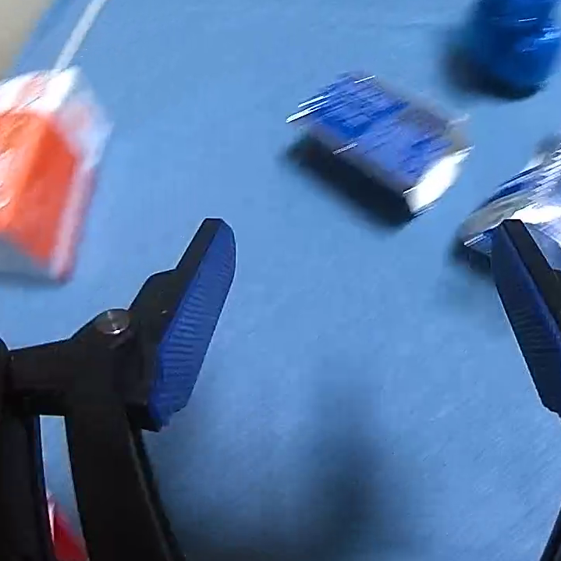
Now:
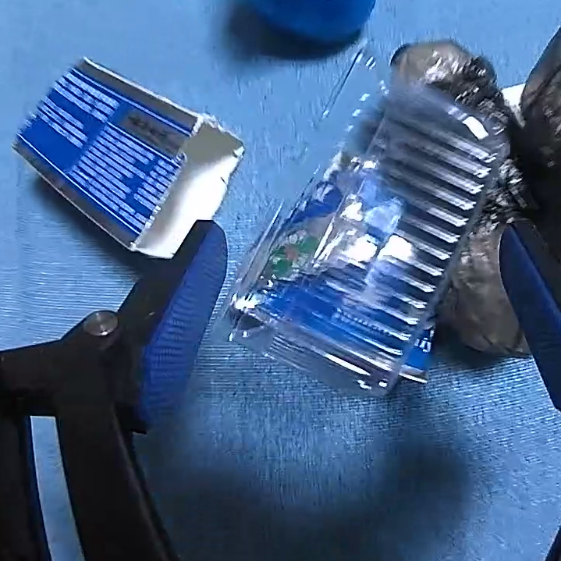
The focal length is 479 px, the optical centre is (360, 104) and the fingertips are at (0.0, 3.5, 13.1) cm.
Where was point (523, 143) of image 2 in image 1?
out of view
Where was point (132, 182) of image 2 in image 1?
[404, 154]
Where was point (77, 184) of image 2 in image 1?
[360, 151]
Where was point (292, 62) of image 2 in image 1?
[493, 99]
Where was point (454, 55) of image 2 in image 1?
out of view
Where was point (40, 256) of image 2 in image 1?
[285, 204]
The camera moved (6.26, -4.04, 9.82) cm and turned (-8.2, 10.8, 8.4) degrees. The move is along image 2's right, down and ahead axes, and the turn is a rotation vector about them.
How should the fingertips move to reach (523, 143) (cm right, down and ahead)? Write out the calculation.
Match in image 1: out of view, so can't triangulate
Depth ≈ 14.2 cm
Right of the camera ≈ 5.1 cm
Down from the camera ≈ 1.2 cm
Offset = (right, down, depth) − fingertips = (5.1, 1.2, 14.2) − (0.0, 3.5, 13.1) = (5.1, -2.3, 1.1) cm
If I closed now, would that point be between the fingertips? no
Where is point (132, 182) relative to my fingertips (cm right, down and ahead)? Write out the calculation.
Match in image 1: (404, 154)
Lens distortion: too large to triangulate
Depth ≈ 16.0 cm
Right of the camera ≈ -8.4 cm
Down from the camera ≈ 2.8 cm
Offset = (right, down, depth) − fingertips = (-8.4, 2.8, 16.0) − (0.0, 3.5, 13.1) = (-8.4, -0.7, 2.9) cm
If I closed now, would that point be between the fingertips? no
